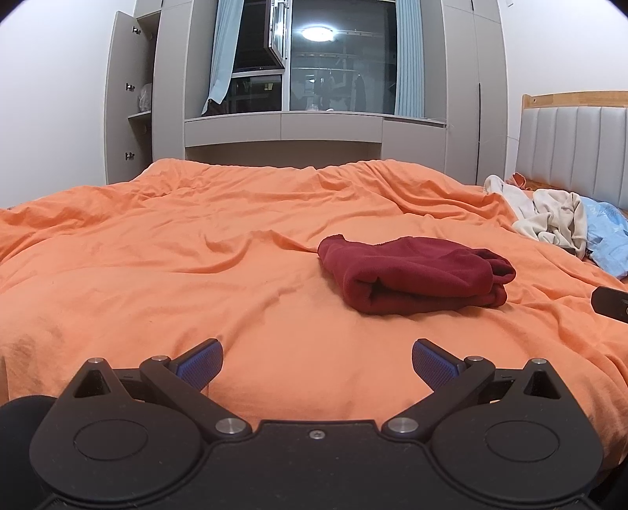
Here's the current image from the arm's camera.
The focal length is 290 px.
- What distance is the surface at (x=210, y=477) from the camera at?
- 4 cm.
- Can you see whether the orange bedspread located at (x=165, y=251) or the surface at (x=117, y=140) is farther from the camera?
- The surface at (x=117, y=140).
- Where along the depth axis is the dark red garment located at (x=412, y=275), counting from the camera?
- 27 cm.
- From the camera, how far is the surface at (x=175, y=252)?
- 54 cm.
